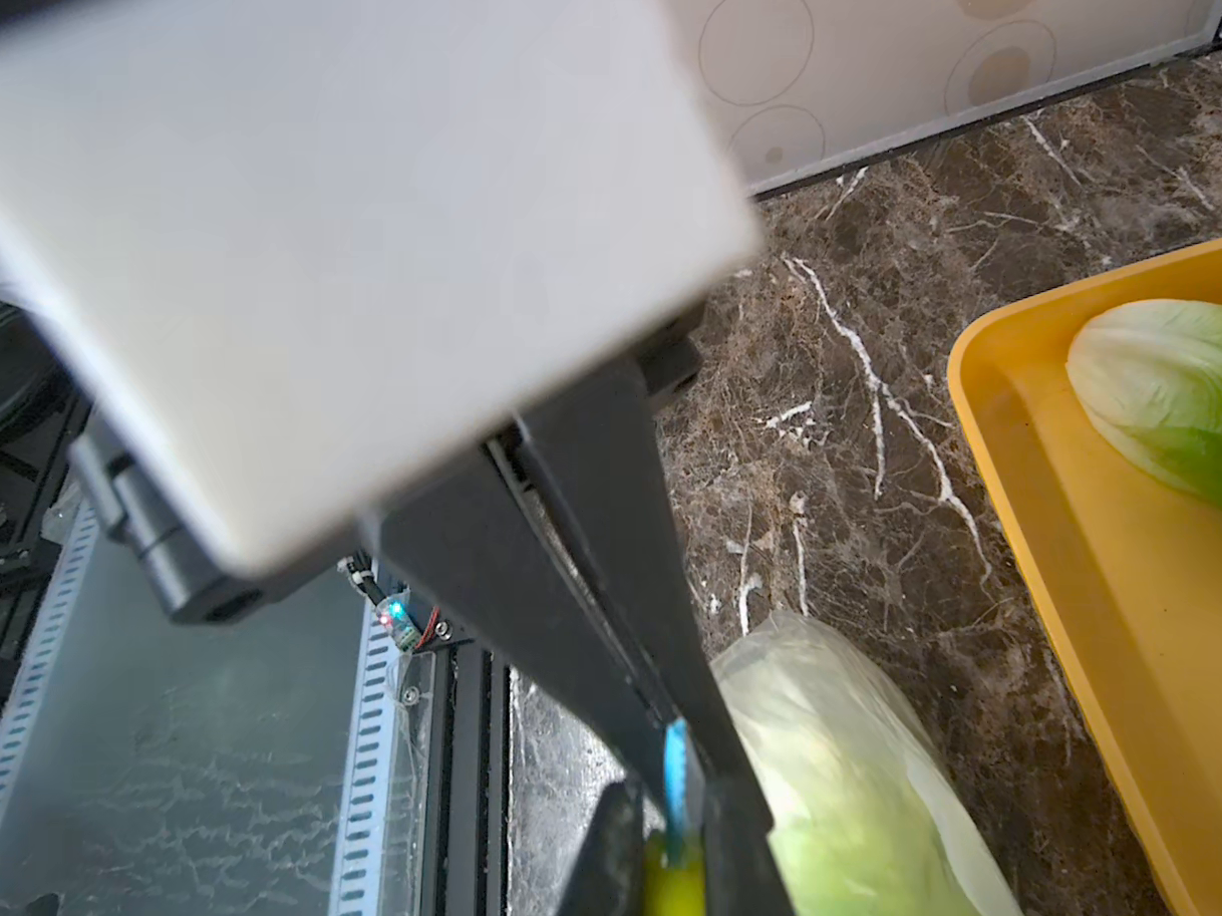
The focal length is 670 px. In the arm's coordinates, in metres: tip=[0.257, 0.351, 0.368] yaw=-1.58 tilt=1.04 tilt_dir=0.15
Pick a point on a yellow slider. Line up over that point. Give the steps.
Yellow slider: at (672, 903)
Where the gripper would land: (674, 814)
Offset right in the picture: about 0.003 m
Offset up in the picture: about -0.010 m
Picture right, in the arm's axes = (cos(yaw), sin(yaw)) = (cos(-1.58), sin(-1.58)) = (-0.009, -1.000)
Picture up, in the arm's axes = (-sin(yaw), cos(yaw)) = (1.000, -0.009)
Move = offset right * picture right + offset up * picture up = 0.003 * (-0.009, -1.000) + (-0.010) * (1.000, -0.009) = (-0.010, -0.003) m
New position = tip + move = (0.257, 0.351) + (-0.010, -0.003) = (0.247, 0.348) m
Distance to move = sqrt((-0.010)^2 + (-0.003)^2) = 0.010 m
Already lined up (within 0.02 m)? 0.010 < 0.02, so yes
